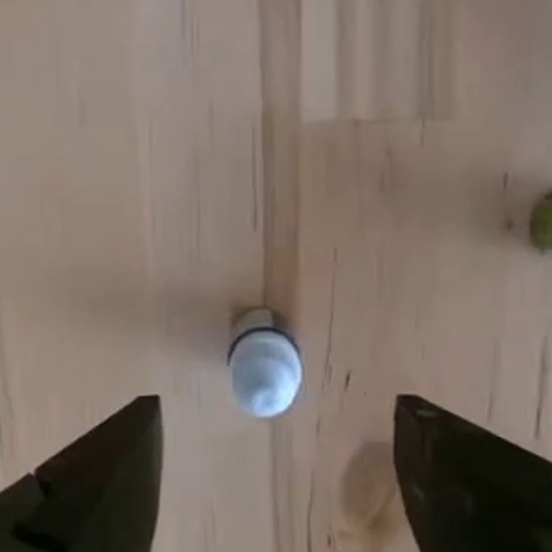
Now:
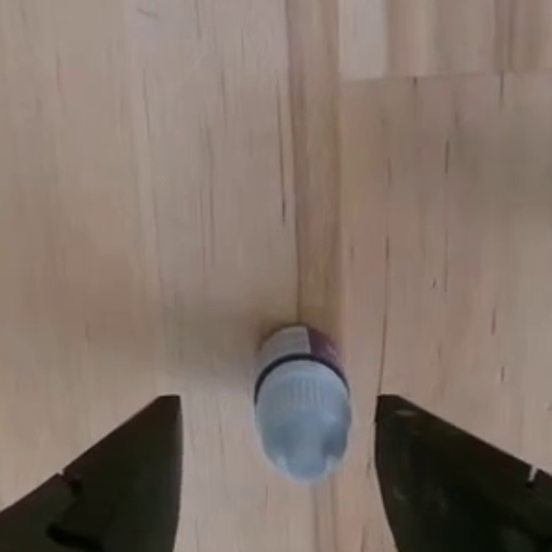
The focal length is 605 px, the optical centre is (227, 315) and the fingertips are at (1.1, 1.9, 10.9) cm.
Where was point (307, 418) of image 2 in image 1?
[268, 375]
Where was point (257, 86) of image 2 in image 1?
[237, 121]
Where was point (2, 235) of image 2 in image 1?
[29, 230]
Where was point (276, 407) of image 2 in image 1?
[244, 367]
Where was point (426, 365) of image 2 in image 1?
[364, 343]
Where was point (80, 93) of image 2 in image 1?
[97, 118]
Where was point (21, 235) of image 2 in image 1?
[44, 230]
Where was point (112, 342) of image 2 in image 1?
[115, 318]
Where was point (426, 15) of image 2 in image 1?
[367, 74]
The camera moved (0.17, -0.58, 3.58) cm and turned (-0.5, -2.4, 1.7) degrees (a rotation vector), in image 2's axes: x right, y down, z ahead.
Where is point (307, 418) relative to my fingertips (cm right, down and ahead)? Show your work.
Same point in image 1: (268, 375)
Lens distortion: small
Without the rotation = (268, 375) rotated by (0.5, 2.4, -1.7) degrees = (295, 368)
Shift in y = 368 - 418 = -50 px
Pixels from centre = 368 - 315 = 53 px
Depth = (focal length * move down - pixels from centre * move ahead) / shift = (605 * (-0.58) - 53 * 3.58) / (-50) = (-350.9 - 189.74) / (-50) = -540.64 / (-50) = 10.8 cm
Right of the camera = (x - centre x) * depth / focal length = (307 - 227) * 10.8 / 605 = 1.4 cm
Down from the camera = (y - centre y) * depth / focal length = (418 - 315) * 10.8 / 605 = 1.8 cm
Offset = (right, down, depth) - fingertips = (1.4, 1.8, 10.8) - (1.1, 1.9, 10.9) = (0.3, -0.1, -0.1) cm
Would the fingertips close on that exact spot? yes
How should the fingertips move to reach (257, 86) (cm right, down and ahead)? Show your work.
Same point in image 1: (237, 121)
Lens distortion: small
Without the rotation = (237, 121) rotated by (0.5, 2.4, -1.7) degrees = (257, 114)
Shift in y = 114 - 86 = 28 px
Pixels from centre = 114 - 315 = -201 px
Depth = (focal length * move down - pixels from centre * move ahead) / shift = (605 * (-0.58) - (-201) * 3.58) / 28 = (-350.9 - (-719.58)) / 28 = 368.68 / 28 = 13.2 cm
Right of the camera = (x - centre x) * depth / focal length = (257 - 227) * 13.2 / 605 = 0.7 cm
Down from the camera = (y - centre y) * depth / focal length = (86 - 315) * 13.2 / 605 = -5.0 cm
Offset = (right, down, depth) - fingertips = (0.7, -5.0, 13.2) - (1.1, 1.9, 10.9) = (-0.4, -6.9, 2.3) cm
Would the fingertips close on that exact spot? no
